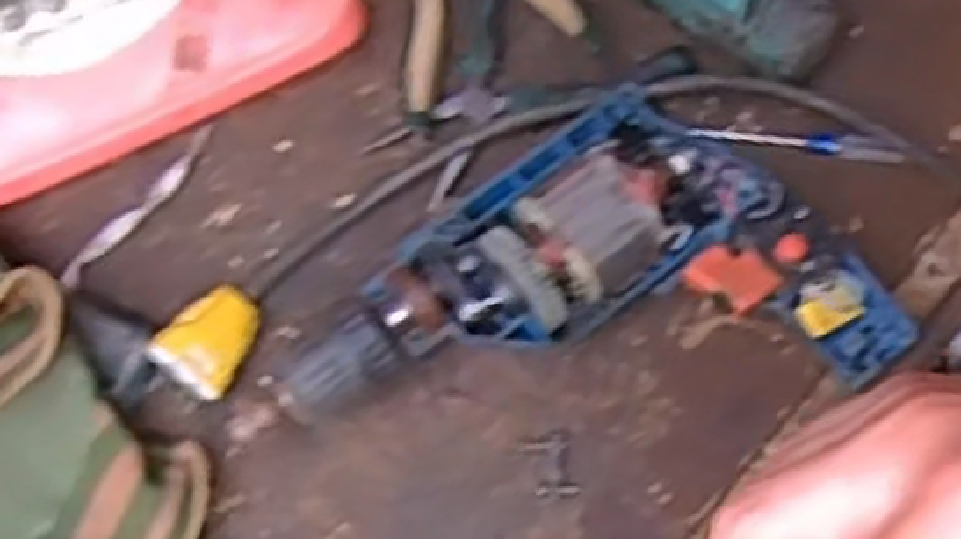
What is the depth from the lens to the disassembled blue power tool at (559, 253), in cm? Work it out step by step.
Edges: (284, 369), (917, 333)
Physical span parallel to the image plane ≈ 28.2 cm
Span in the image = sqrt((917 - 284)^2 + (369 - 333)^2) = 634 px
Focal length ≈ 1300 px
Depth = focal length * physical span / span in the image = 1300 * 28.2 / 634 = 57.8 cm
